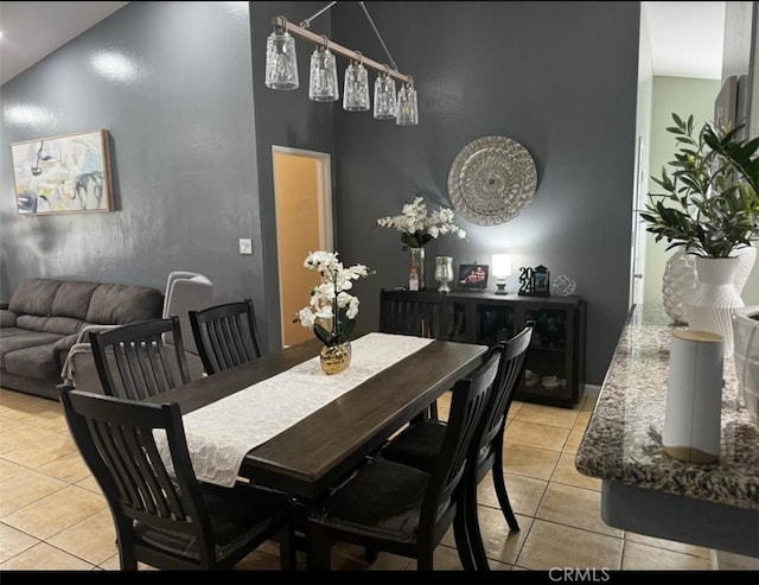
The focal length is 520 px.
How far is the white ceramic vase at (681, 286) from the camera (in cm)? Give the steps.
Opposite edges: (687, 253), (672, 323)
Physical span ≈ 25.4 cm
Span in pixels = √((687 − 672)² + (323 − 253)²) = 72 px
Depth = focal length × physical span / span in pixels = 520 × 25.4 / 72 = 183.4 cm
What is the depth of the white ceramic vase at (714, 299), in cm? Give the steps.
Opposite edges: (695, 256), (730, 356)
Physical span ≈ 27.8 cm
Span in pixels = √((730 − 695)² + (356 − 256)²) = 106 px
Depth = focal length × physical span / span in pixels = 520 × 27.8 / 106 = 136.4 cm
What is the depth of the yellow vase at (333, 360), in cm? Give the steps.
Opposite edges: (335, 345), (335, 374)
Physical span ≈ 11.9 cm
Span in pixels = 374 − 345 = 29 px
Depth = focal length × physical span / span in pixels = 520 × 11.9 / 29 = 213.4 cm
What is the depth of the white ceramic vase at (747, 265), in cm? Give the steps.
Opposite edges: (745, 245), (742, 292)
Physical span ≈ 13.1 cm
Span in pixels = √((745 − 742)² + (292 − 245)²) = 47 px
Depth = focal length × physical span / span in pixels = 520 × 13.1 / 47 = 144.9 cm
